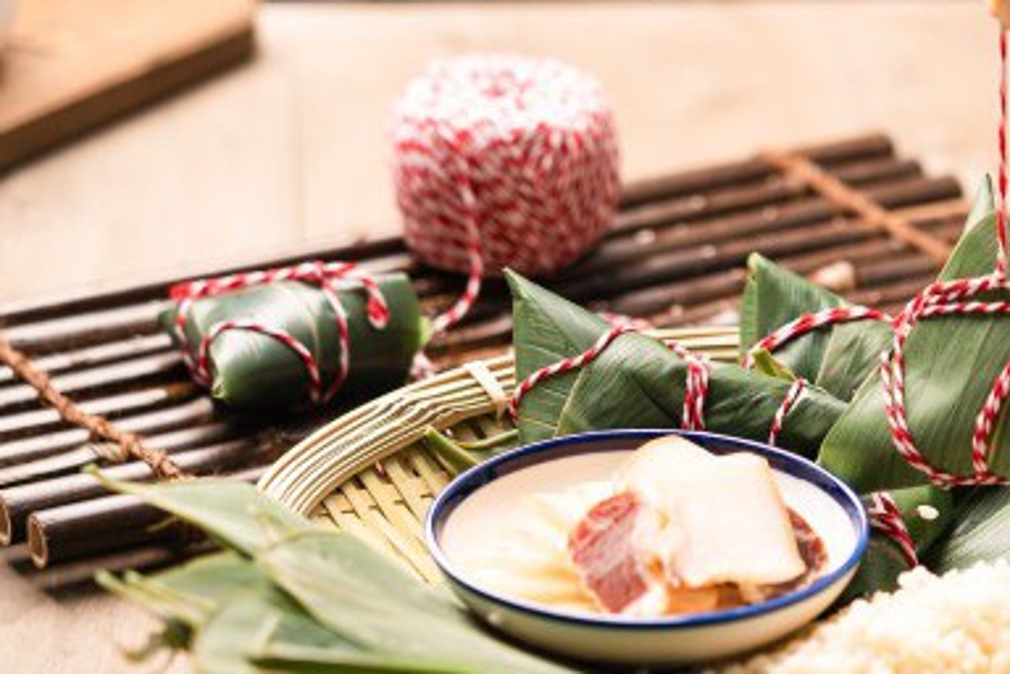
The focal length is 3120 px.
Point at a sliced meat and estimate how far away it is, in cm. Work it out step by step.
Pixel: (608, 554)
Endpoints: (606, 498), (614, 612)
Span in pixels = sqrt((614 - 606)^2 + (612 - 498)^2) = 114 px
Real span ≈ 2.8 cm
Depth = focal length * real span / span in pixels = 3120 * 2.8 / 114 = 76.6 cm
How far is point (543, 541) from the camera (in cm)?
78.3
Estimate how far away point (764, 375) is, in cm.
85.9
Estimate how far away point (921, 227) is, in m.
1.135
